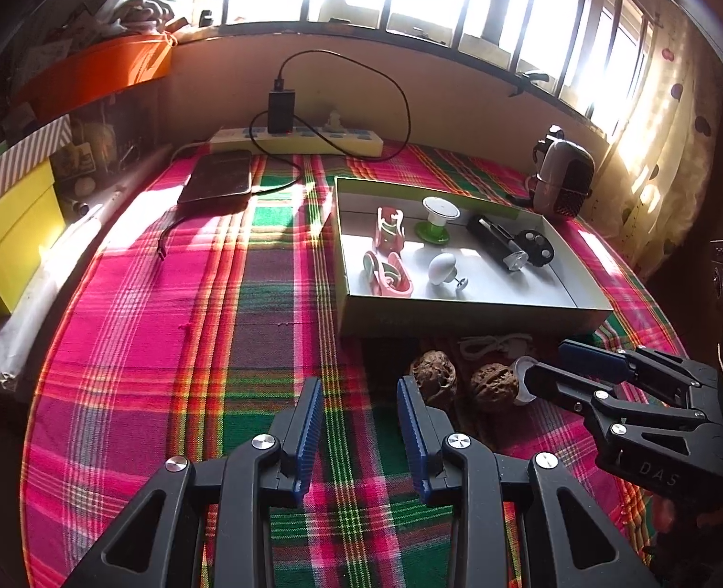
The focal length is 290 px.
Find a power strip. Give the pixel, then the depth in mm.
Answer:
[297, 141], 370 mm

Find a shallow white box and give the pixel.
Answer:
(472, 315)

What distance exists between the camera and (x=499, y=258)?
0.855ft

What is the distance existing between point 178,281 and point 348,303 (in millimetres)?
130

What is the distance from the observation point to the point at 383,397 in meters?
0.149

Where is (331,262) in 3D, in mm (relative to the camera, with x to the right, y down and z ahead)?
(-22, -23, 218)

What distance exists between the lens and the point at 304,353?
160mm

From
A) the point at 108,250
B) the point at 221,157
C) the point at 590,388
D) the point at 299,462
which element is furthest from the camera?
the point at 221,157

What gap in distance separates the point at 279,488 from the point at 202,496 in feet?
0.079

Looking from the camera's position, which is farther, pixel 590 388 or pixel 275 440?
pixel 590 388

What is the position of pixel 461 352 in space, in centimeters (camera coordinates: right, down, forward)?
(6.2, 3.5, 17.3)

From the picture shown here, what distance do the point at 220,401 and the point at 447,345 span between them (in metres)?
0.136

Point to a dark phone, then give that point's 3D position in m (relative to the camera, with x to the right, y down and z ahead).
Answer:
[217,178], at (-0.154, -0.126, 0.274)

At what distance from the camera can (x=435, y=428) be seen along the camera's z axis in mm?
83

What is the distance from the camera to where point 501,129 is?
507mm

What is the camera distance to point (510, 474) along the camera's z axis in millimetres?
62

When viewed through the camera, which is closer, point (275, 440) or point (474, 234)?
point (275, 440)

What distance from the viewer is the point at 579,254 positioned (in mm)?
334

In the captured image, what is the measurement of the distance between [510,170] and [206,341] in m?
0.659

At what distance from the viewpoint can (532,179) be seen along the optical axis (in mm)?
544
